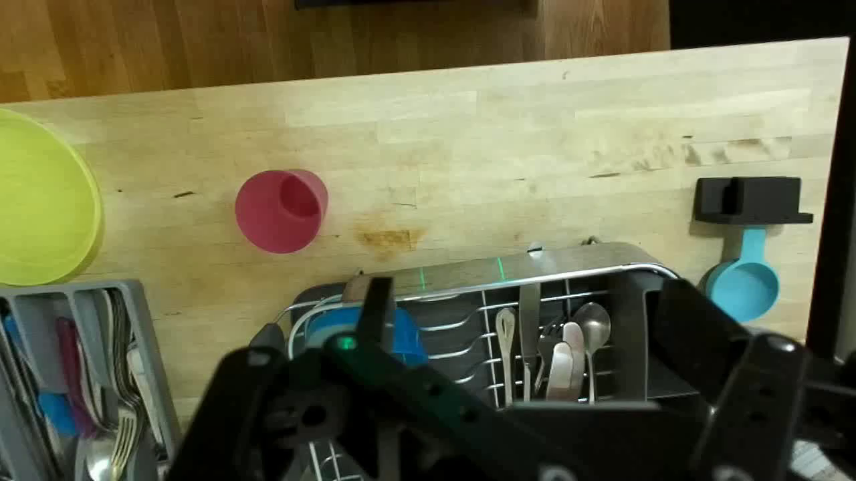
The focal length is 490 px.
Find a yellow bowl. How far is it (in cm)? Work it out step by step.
Location: (51, 199)
Endpoints: (51, 132), (51, 281)
Size in pixels = 281 - 132 = 149 px
Actual size: about 15.7 cm
Depth = focal length * actual size / size in pixels = 490 * 15.7 / 149 = 51.6 cm
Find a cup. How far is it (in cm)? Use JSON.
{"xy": [281, 202], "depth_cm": 51.9}
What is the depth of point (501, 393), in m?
0.529
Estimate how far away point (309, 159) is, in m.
0.508
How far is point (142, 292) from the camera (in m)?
0.545
